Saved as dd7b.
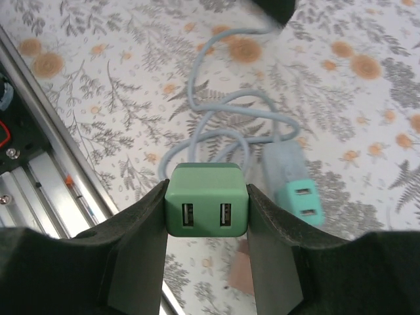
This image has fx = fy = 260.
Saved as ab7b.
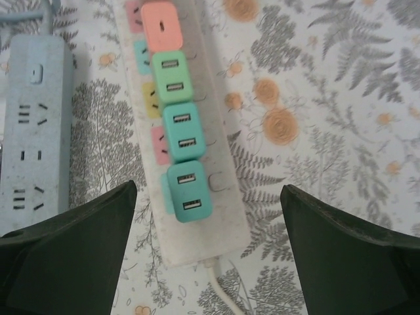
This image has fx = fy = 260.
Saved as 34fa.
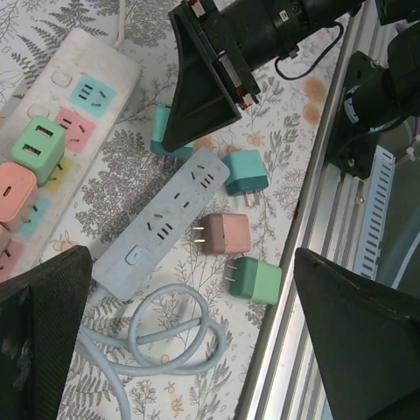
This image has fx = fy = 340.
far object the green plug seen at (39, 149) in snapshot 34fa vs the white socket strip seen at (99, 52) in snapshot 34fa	The white socket strip
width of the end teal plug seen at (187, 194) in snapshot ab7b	2.5 cm
